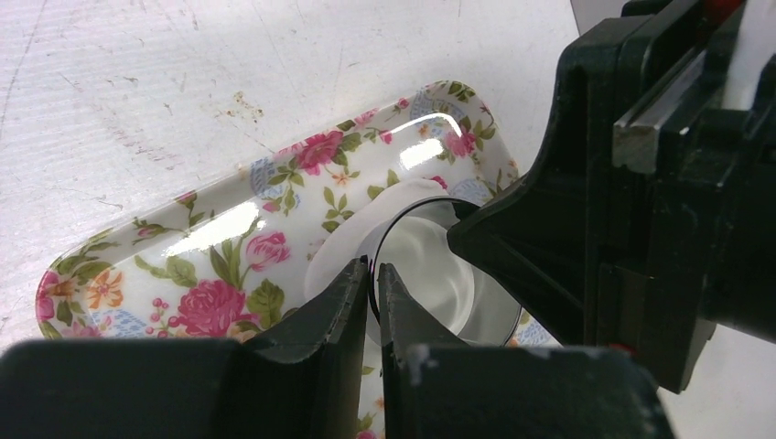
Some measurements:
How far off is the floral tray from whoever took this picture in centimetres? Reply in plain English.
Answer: The floral tray has a depth from the camera of 17.2 cm.
